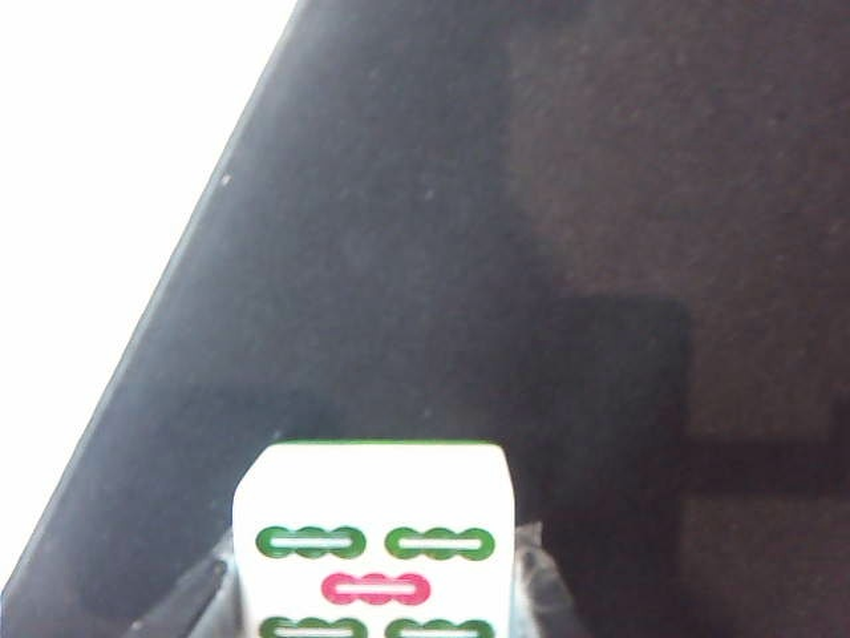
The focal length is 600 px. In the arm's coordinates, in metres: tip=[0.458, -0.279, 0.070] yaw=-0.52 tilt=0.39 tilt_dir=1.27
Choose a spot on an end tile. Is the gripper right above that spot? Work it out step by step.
End tile: pixel (375, 557)
Going straight down, the gripper lands at: (377, 562)
Error right in the picture ≈ 0.001 m
Error up in the picture ≈ 0.003 m
Picture right, in the arm's axes = (cos(yaw), sin(yaw)) = (cos(-0.52), sin(-0.52)) = (0.868, -0.497)
Picture up, in the arm's axes = (-sin(yaw), cos(yaw)) = (0.497, 0.868)
Move = error right * picture right + error up * picture up = 0.001 * (0.868, -0.497) + 0.003 * (0.497, 0.868) = (0.002, 0.002) m
Goal = tip + move = (0.458, -0.279) + (0.002, 0.002) = (0.460, -0.277) m
Distance to move = sqrt(0.002^2 + 0.002^2) = 0.003 m
Lined up (within 0.02 m)? 0.003 < 0.02, so yes
